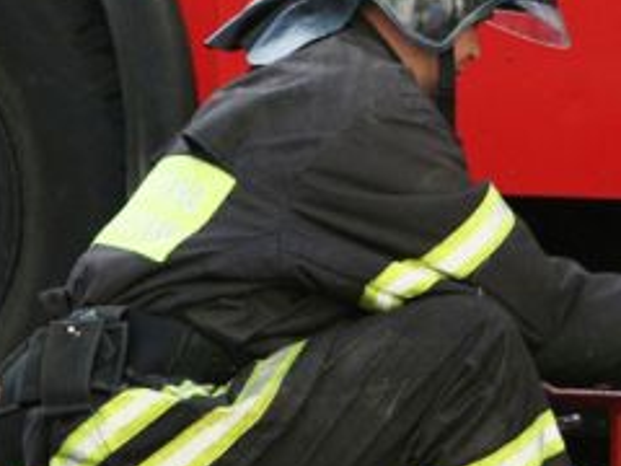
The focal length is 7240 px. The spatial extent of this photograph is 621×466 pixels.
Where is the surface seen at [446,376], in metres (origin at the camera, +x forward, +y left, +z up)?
(8.35, -0.16, -0.17)

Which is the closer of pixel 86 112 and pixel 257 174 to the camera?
pixel 257 174

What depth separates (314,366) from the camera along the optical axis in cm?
839

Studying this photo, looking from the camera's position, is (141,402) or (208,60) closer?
(141,402)

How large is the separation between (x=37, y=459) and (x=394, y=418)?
1.67ft

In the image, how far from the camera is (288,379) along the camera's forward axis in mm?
8393

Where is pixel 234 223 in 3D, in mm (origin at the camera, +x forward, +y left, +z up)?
(8476, 89, 11)

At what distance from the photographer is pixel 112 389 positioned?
8.45m

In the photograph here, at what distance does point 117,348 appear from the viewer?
27.8 ft

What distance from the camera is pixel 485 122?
1086 cm

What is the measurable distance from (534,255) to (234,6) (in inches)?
99.5

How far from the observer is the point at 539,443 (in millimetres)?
8470

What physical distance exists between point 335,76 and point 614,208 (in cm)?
428

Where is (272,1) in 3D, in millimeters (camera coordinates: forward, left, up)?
(8931, 46, 285)

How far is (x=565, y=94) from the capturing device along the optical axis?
10747mm

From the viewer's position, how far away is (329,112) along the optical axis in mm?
8466

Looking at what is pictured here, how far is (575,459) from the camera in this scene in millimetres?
13198

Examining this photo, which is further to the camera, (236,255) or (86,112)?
(86,112)

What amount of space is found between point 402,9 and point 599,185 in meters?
2.09

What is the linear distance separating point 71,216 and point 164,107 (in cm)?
39

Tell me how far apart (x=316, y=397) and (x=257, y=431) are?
0.26 feet
